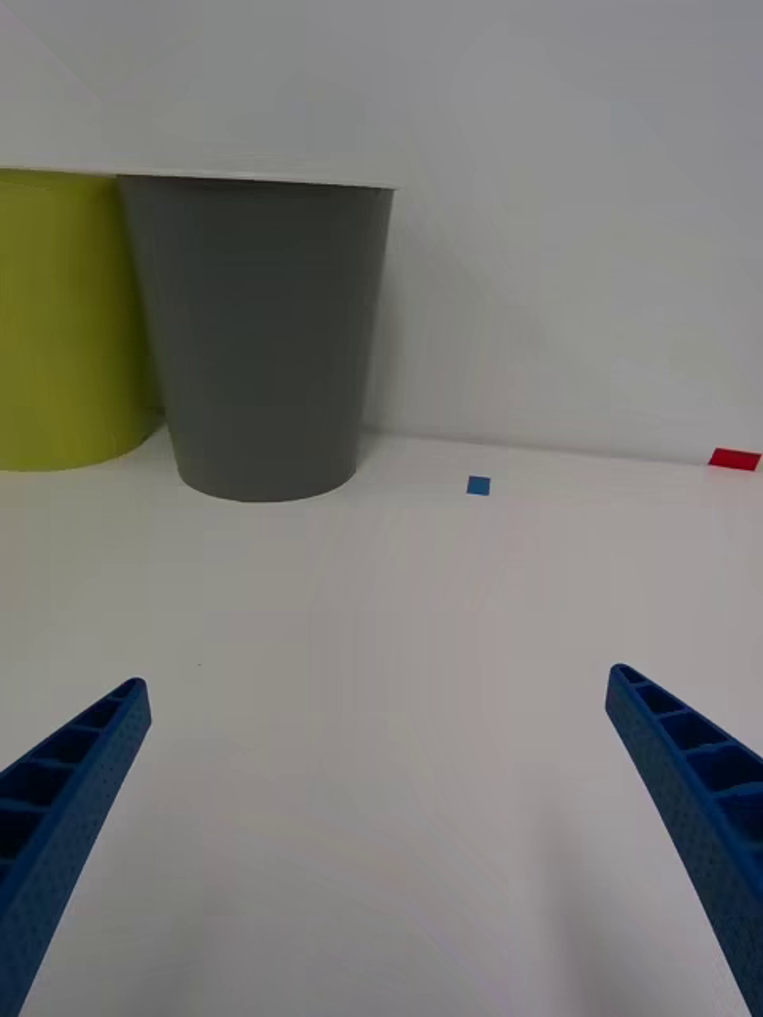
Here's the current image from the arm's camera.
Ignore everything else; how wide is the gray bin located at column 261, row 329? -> The width across the gray bin located at column 261, row 329 works out to 16.5 cm.
